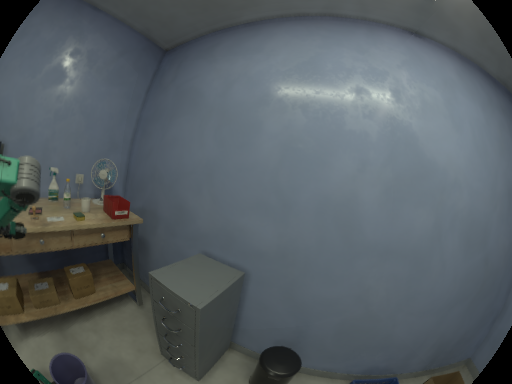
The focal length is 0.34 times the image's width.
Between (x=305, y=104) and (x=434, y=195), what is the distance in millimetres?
878

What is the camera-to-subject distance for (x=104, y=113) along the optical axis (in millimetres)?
1084

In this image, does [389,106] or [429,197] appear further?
[389,106]

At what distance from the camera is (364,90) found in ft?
2.359

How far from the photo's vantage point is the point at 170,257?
3.932ft

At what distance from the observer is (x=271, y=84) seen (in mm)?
925

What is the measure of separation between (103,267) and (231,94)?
1.948 metres

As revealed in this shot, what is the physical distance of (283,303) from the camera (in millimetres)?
860

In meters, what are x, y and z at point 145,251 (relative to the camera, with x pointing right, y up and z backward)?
(-1.039, -0.559, -1.342)

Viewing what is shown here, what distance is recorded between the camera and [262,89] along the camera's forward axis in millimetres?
946

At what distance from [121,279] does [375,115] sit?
226.1 cm

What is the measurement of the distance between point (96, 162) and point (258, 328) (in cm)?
181.1

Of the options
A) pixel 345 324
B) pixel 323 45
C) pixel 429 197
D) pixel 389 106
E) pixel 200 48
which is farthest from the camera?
pixel 200 48

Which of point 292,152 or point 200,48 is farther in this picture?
point 200,48

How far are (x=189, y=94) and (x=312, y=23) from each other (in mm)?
1130

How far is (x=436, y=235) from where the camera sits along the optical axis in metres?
0.549

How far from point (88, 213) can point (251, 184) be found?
119.4 centimetres

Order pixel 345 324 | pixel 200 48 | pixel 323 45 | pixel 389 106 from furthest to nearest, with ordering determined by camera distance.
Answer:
pixel 200 48
pixel 323 45
pixel 345 324
pixel 389 106

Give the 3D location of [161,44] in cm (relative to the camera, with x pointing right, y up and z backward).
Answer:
(-109.2, 170.5, -128.0)

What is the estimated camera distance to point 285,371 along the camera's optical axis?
0.555 meters

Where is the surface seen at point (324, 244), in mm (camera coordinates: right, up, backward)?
(343, -263, -798)

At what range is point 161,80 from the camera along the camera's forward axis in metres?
1.375

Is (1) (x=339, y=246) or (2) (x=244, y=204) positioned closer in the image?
(1) (x=339, y=246)
